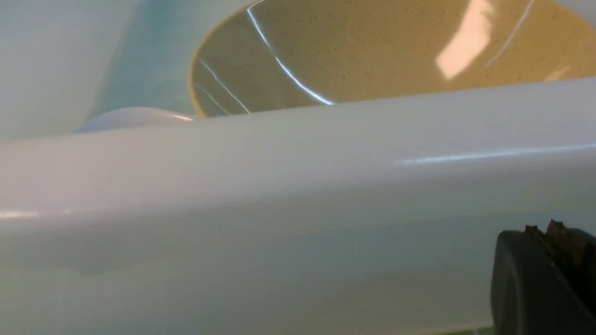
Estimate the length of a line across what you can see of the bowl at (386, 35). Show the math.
True span: about 22.2 cm
Edges: (194, 55), (577, 15)
Apparent span = sqrt((577 - 194)^2 + (55 - 15)^2) = 385 px
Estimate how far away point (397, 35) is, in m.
0.369
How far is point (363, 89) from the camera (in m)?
0.364
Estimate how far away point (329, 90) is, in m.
0.362
